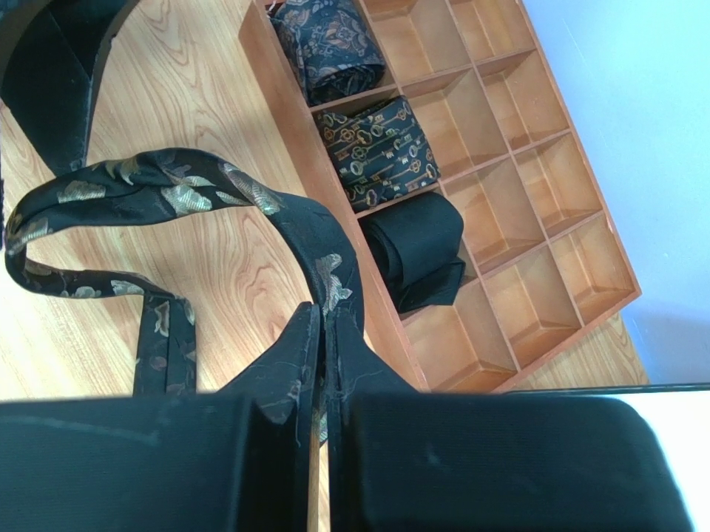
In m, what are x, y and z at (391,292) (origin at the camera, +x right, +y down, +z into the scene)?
(0.027, 0.020, 0.362)

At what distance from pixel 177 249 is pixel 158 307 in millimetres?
45

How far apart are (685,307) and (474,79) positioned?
1.035 ft

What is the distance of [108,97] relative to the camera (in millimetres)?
327

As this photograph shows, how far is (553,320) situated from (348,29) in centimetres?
31.3

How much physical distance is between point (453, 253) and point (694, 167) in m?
0.26

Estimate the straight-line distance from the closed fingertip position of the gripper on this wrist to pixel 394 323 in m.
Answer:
0.21

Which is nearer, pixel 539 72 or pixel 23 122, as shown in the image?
pixel 23 122

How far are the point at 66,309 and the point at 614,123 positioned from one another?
50.8 cm

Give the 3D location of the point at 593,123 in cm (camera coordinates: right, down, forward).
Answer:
(24.2, -14.5, 49.6)

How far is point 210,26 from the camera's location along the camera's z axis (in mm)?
367

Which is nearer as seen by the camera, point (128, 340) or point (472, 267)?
point (128, 340)

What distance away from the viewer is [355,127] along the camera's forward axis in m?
0.32

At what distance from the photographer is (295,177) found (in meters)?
0.38

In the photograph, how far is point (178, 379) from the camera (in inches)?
12.31

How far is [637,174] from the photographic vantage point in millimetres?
484

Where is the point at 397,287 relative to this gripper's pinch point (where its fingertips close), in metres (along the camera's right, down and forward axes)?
(0.041, -0.001, 0.208)

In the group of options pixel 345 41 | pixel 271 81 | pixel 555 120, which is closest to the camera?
pixel 345 41

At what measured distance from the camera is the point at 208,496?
30 mm

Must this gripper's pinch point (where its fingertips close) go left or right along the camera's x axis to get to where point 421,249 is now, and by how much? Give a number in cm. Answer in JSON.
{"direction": "right", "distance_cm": 5.6}

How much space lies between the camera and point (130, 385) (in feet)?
1.02

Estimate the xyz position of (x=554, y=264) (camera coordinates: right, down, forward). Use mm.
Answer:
(176, -1, 433)

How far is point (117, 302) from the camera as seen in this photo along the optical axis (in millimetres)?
313

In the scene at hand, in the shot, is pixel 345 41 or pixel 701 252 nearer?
pixel 345 41

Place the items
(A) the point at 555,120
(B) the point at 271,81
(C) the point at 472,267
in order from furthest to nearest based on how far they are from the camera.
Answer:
(A) the point at 555,120
(C) the point at 472,267
(B) the point at 271,81

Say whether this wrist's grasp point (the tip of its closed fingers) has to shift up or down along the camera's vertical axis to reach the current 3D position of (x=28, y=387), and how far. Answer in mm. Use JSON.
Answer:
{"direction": "down", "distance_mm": 60}

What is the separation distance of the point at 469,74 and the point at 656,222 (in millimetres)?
242
